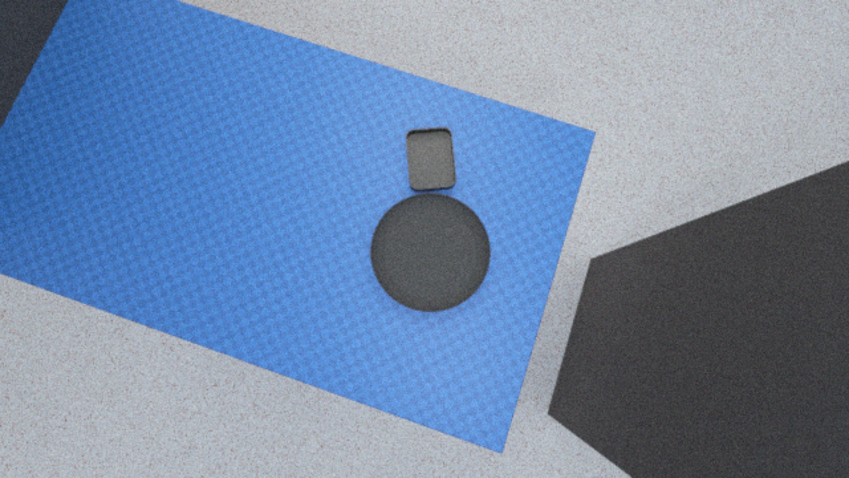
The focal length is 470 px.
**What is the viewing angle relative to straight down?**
10 deg

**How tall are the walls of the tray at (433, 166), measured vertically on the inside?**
1.5 cm

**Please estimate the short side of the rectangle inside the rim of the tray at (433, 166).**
7.1 cm

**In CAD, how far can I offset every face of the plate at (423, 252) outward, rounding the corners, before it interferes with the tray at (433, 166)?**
0.7 cm

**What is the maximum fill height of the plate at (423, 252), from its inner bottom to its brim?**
1.3 cm

